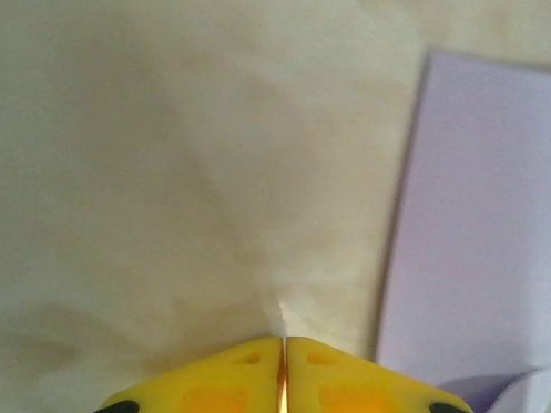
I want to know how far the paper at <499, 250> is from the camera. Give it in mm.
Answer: Looks like 122 millimeters.
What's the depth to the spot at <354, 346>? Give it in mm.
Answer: It's 105 millimeters away.
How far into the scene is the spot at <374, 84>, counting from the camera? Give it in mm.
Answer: Roughly 83 millimeters.
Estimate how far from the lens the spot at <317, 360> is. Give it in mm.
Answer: Its depth is about 80 millimeters.
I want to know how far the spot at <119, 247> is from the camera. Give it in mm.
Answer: The depth is 70 millimeters.
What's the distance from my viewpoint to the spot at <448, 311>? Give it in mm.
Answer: Estimated at 119 millimeters.
